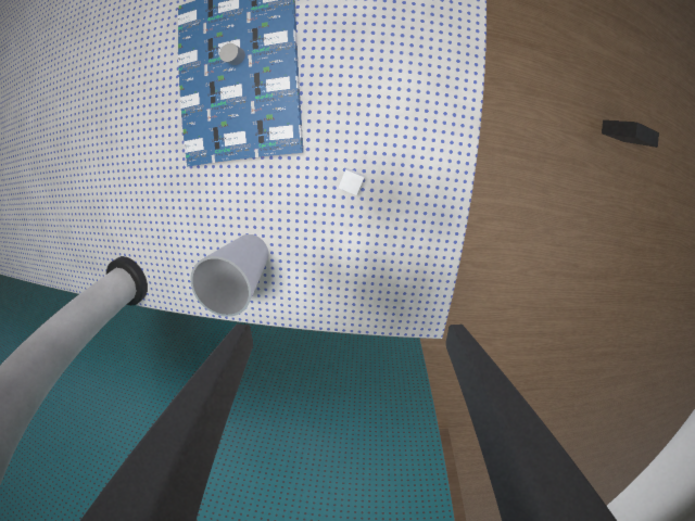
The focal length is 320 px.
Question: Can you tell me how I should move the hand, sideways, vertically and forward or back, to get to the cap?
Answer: Left by 5.5 in; up by 7.3 in; forward by 10.8 in.

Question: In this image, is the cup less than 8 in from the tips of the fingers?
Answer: No.

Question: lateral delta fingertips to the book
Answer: Left by 5.2 in.

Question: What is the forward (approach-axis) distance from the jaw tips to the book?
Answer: 11.8 in.

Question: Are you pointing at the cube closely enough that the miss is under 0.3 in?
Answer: No.

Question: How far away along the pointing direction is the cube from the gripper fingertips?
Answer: 11.1 in.

